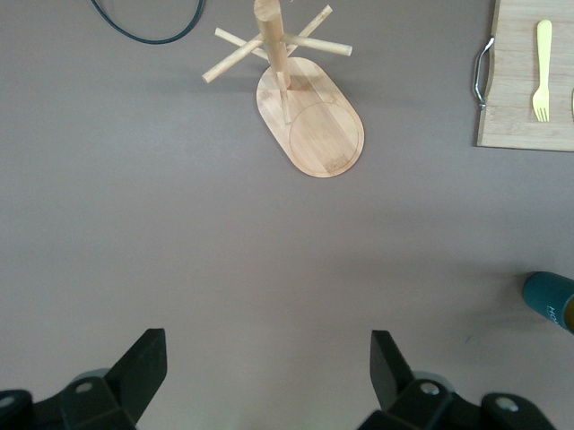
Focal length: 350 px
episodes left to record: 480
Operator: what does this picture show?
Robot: A grey surface with a wooden peg stand, a wooden tray with a fork on it, a teal cup and a bit of dark cable, with black gripper parts at the bottom.
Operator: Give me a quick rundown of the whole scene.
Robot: A wooden stand with several pegs sits on a plain grey surface, with part of a dark cable near it. A wooden tray with a metal handle holds a pale yellow fork on the right, and a teal cup is lower down at the right edge. Two black gripper parts poke in from the bottom.
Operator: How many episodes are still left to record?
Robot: There are 480 episodes left to record.
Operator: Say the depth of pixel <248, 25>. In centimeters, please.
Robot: 58.5 centimetres
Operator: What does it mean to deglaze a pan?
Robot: Loosening the browned bits with liquid.
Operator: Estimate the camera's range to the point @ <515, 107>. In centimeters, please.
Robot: 57.6 centimetres
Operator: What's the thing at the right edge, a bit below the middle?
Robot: It's a teal cup lying on its side.
